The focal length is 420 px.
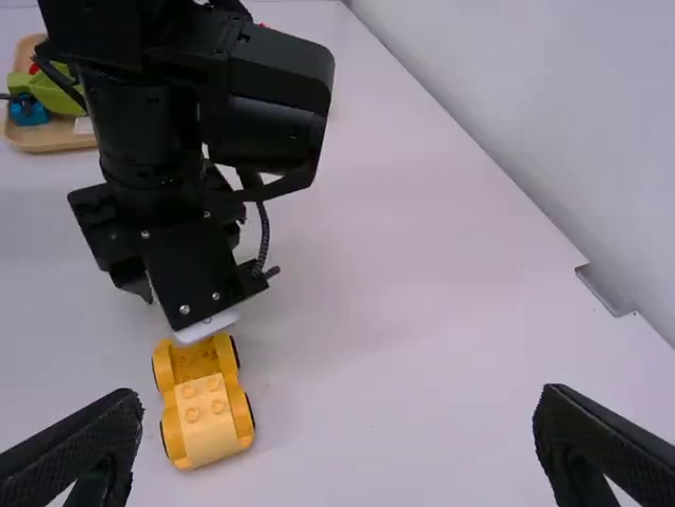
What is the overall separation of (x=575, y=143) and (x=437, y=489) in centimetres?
40.3

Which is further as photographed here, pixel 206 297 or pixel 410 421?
pixel 410 421

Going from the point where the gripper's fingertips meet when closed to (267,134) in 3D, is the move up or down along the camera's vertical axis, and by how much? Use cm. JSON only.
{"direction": "up", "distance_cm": 9.4}

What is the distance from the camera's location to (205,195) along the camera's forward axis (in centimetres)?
26.7

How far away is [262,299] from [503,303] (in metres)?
0.234

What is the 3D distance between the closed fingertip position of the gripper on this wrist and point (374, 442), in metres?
0.238

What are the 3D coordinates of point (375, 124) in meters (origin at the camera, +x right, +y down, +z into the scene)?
(0.052, -0.187, 0.575)

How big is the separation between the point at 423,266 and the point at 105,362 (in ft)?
0.970

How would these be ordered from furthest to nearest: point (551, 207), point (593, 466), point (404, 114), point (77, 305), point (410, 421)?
point (404, 114) → point (551, 207) → point (77, 305) → point (410, 421) → point (593, 466)

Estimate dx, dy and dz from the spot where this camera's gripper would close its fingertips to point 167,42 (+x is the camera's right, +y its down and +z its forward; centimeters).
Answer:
(-7.4, -12.6, 7.9)

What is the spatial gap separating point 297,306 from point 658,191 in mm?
371

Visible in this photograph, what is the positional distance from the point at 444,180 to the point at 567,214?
155mm

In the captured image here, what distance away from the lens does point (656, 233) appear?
1.361 feet

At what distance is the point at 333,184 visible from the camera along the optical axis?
483 mm

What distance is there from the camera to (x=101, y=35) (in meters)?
0.163

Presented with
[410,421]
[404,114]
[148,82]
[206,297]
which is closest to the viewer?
[148,82]

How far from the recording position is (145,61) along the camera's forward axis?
17.3 cm

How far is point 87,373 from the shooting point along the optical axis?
0.311m

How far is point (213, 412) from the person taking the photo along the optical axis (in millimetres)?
266

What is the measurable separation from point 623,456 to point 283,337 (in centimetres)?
30.2

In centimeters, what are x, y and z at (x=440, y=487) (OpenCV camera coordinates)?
(7.3, 16.4, 29.4)

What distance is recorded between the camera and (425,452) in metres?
0.308

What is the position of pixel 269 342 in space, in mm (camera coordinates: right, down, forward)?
(-58, 71, 347)

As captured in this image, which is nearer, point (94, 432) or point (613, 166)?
point (94, 432)

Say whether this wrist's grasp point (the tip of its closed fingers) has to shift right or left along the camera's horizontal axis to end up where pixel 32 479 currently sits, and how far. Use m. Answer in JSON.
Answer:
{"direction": "left", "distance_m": 0.048}

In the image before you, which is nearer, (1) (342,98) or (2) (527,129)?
(2) (527,129)

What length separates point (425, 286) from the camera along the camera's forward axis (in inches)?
16.00
